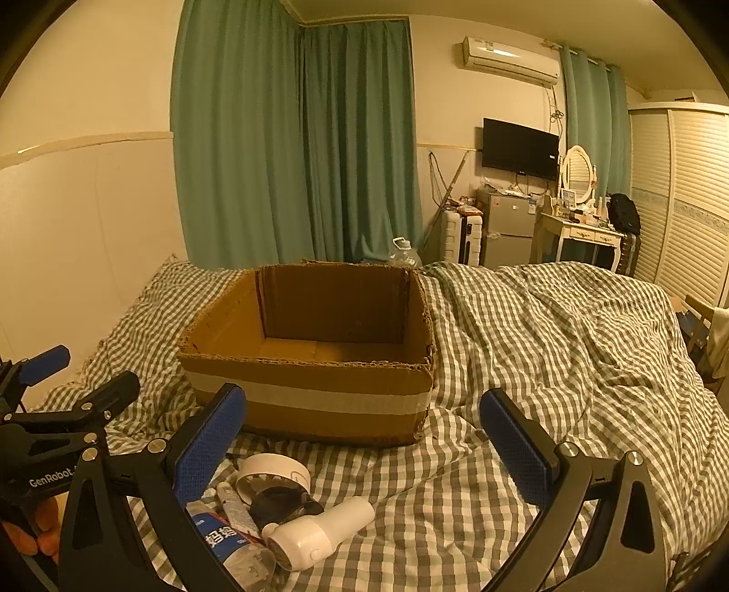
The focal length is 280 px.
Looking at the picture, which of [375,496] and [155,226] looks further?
[155,226]

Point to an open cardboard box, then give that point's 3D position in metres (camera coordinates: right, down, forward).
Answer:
(315, 364), at (-0.044, 0.052, 0.243)

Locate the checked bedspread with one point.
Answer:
(547, 346)

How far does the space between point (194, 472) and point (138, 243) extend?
0.874 m

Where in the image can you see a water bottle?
(230,542)

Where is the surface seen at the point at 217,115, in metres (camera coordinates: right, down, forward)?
(-0.684, -0.884, 0.953)

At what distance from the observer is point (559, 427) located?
286 mm

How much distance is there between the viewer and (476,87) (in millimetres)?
1693

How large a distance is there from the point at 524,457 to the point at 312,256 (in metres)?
2.429

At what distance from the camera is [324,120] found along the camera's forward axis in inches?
79.83

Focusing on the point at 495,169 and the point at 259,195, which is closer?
the point at 259,195

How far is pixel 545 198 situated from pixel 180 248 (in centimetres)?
258.3

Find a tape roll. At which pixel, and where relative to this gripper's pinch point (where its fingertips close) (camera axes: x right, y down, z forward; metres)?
(274, 472), offset (-0.090, 0.127, 0.103)

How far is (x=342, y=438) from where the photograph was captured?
29.8 centimetres

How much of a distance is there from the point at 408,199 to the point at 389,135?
57.2cm

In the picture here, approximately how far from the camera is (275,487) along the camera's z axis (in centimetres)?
22.5

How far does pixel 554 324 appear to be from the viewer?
490 mm

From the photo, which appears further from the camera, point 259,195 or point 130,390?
point 259,195

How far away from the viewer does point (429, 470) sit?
0.877 feet

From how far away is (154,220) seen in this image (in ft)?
2.254

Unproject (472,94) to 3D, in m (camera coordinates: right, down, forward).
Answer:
(0.904, -1.775, 1.729)
